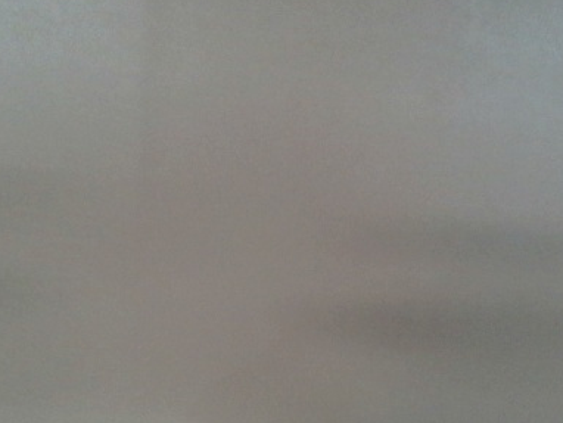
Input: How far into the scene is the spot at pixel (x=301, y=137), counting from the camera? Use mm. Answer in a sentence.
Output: In camera coordinates, the spot at pixel (x=301, y=137) has a depth of 545 millimeters.
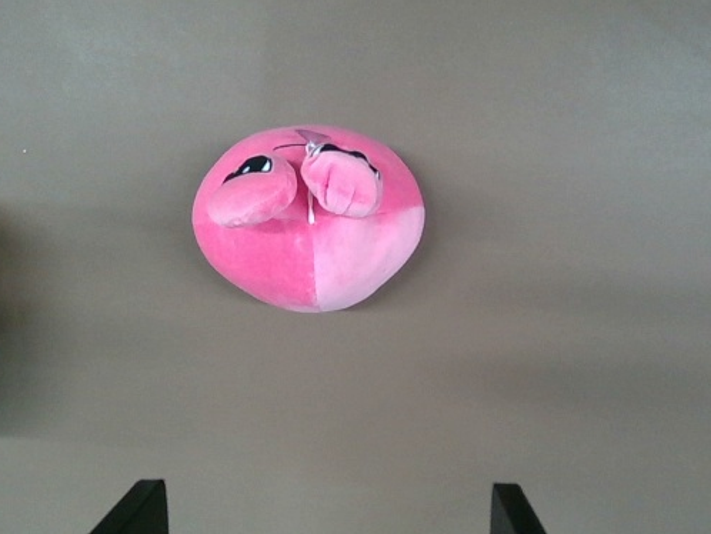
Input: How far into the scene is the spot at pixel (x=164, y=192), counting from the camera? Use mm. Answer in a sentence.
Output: In camera coordinates, the spot at pixel (x=164, y=192) has a depth of 536 millimeters.
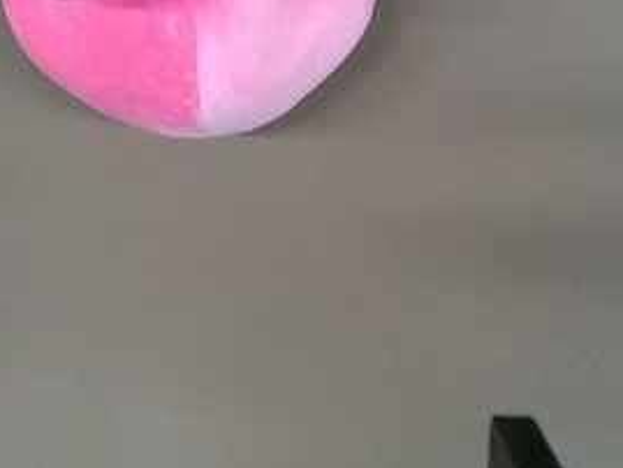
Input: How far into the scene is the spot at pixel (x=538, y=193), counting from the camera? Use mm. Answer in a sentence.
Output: In camera coordinates, the spot at pixel (x=538, y=193) has a depth of 563 millimeters.
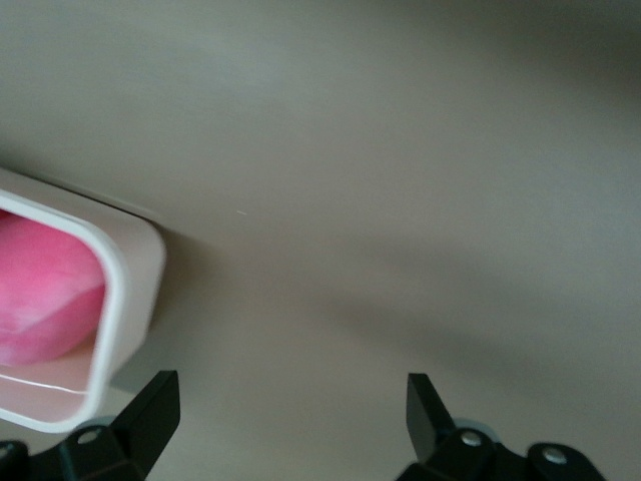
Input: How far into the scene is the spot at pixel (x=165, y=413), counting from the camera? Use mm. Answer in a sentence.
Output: In camera coordinates, the spot at pixel (x=165, y=413) has a depth of 139 millimeters.
